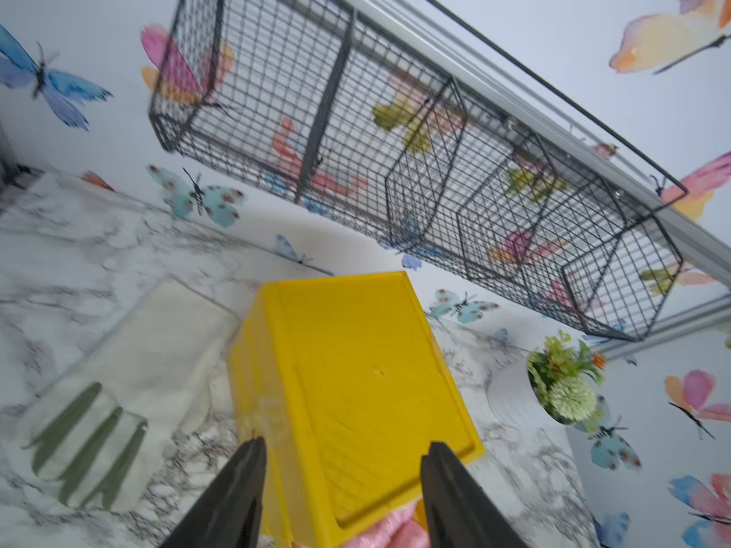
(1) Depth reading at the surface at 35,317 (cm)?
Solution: Roughly 34.8 cm
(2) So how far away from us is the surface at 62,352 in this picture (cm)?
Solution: Roughly 34.6 cm
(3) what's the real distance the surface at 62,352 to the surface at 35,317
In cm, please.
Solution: Roughly 5.5 cm
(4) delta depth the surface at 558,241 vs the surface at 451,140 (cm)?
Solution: Roughly 11.8 cm
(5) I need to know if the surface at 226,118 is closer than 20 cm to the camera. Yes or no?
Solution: No
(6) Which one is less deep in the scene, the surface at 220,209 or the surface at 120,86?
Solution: The surface at 120,86
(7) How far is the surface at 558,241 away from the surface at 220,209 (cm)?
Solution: Roughly 55.0 cm
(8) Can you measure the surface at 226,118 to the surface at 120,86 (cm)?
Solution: Roughly 12.8 cm
